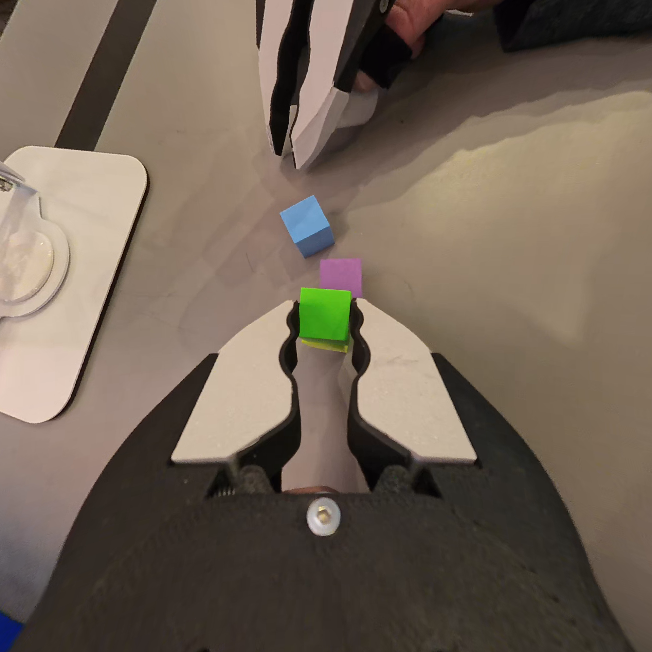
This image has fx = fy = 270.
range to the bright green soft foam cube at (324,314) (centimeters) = 13.4
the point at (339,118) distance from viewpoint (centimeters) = 16.9
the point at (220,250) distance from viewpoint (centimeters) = 20.9
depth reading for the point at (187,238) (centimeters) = 21.6
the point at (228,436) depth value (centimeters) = 6.6
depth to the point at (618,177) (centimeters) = 16.9
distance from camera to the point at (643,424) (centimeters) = 14.7
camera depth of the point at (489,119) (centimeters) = 19.0
